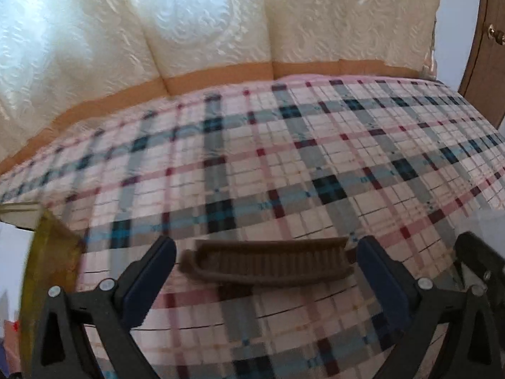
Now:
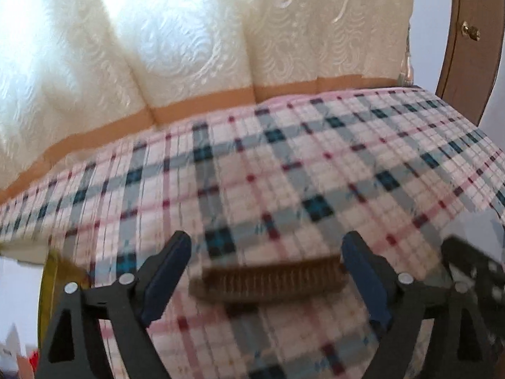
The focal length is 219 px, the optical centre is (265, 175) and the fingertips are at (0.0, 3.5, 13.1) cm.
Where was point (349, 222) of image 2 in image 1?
[361, 208]
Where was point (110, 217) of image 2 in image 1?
[111, 185]
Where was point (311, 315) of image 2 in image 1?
[309, 303]
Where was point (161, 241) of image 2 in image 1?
[159, 210]
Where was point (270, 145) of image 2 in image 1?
[284, 120]
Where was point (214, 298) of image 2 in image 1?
[207, 275]
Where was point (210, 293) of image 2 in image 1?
[203, 269]
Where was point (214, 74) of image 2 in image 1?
[232, 46]
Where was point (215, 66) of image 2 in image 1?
[233, 38]
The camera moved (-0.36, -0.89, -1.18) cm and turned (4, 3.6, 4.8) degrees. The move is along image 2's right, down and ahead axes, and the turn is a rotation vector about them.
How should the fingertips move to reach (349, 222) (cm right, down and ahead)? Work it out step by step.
Match in image 1: (361, 208)
Lens distortion: small
Without the rotation = (361, 208) rotated by (-4, -3.6, -4.8) degrees = (349, 215)
Disparity in y = 215 - 222 = -7 px, too small to triangulate
Depth by eye ≈ 16.3 cm
Right of the camera ≈ 6.7 cm
Down from the camera ≈ 3.7 cm
From the fingertips = (right, down, depth) - fingertips = (6.7, 3.7, 16.3) - (0.0, 3.5, 13.1) = (6.7, 0.2, 3.2) cm
Between the fingers? no
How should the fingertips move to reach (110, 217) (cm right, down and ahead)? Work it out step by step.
Match in image 1: (111, 185)
Lens distortion: too large to triangulate
Depth by eye ≈ 17.4 cm
Right of the camera ≈ -15.4 cm
Down from the camera ≈ 4.2 cm
From the fingertips = (right, down, depth) - fingertips = (-15.4, 4.2, 17.4) - (0.0, 3.5, 13.1) = (-15.4, 0.7, 4.3) cm
Between the fingers? no
